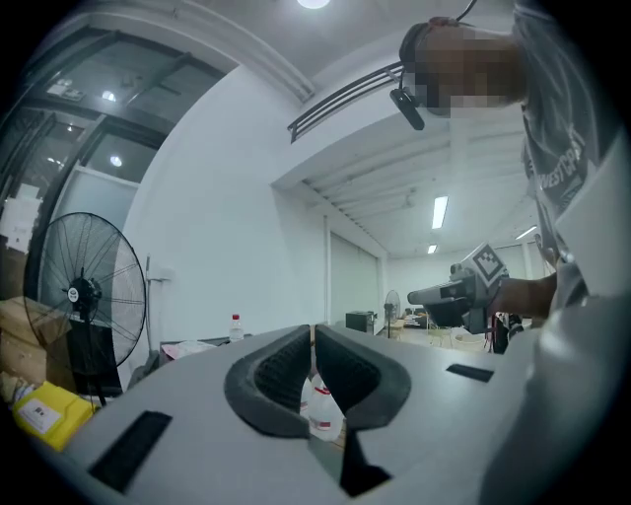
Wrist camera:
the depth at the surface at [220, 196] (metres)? Approx. 1.152 m.
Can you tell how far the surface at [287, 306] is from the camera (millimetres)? Approx. 1596 mm.
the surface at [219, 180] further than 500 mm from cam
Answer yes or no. Yes.
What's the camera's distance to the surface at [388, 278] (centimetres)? Approx. 507.5 cm.
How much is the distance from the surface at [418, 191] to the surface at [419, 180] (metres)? Approx. 0.254 m.
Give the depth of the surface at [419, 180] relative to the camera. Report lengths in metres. Approx. 1.691 m.
